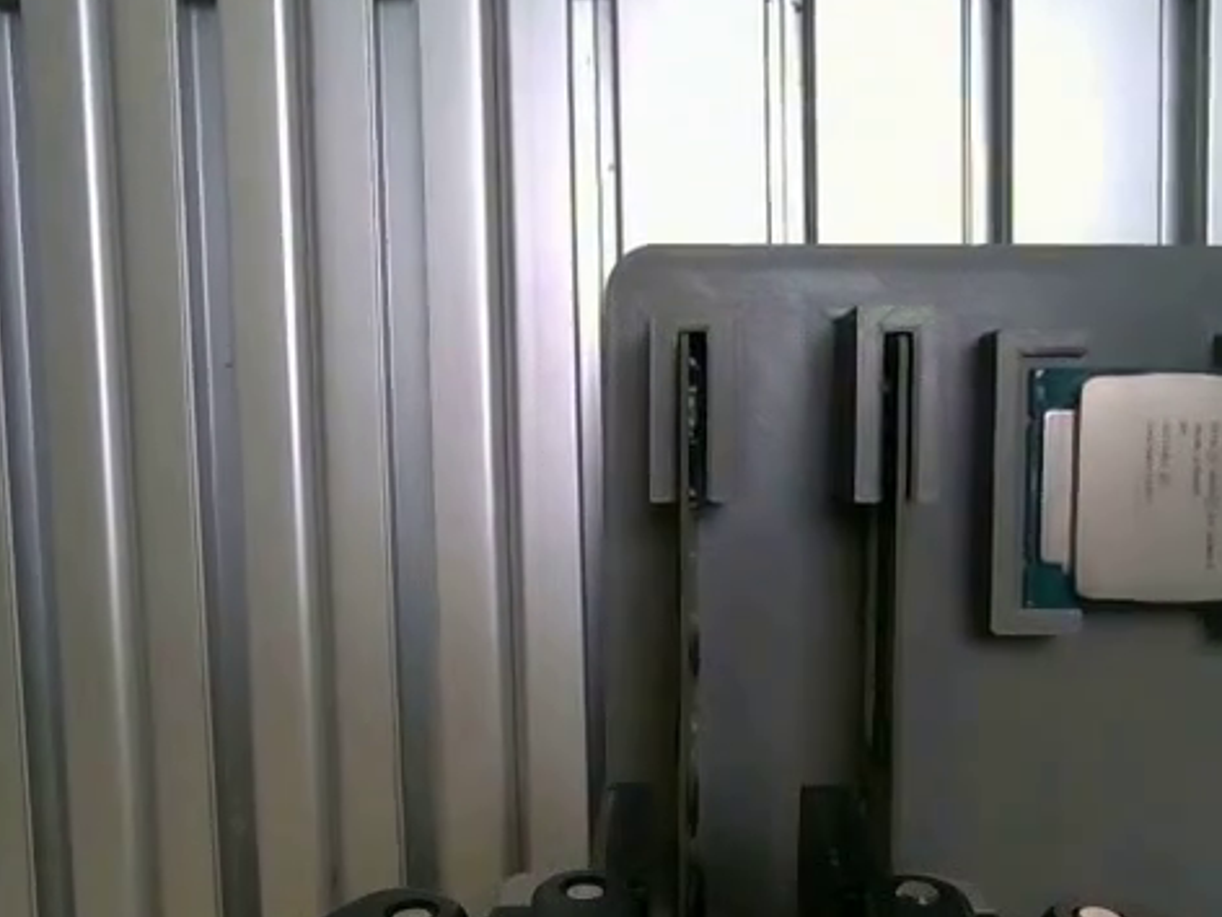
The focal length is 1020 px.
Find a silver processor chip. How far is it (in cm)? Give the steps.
Location: (1179, 449)
Edges: (1176, 374), (1176, 602)
Apparent size = 602 - 374 = 228 px
Real size ≈ 4.2 cm
Depth = focal length * real size / apparent size = 1020 * 4.2 / 228 = 18.8 cm
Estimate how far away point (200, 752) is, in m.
0.214
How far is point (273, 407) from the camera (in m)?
0.211
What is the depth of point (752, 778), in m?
0.205
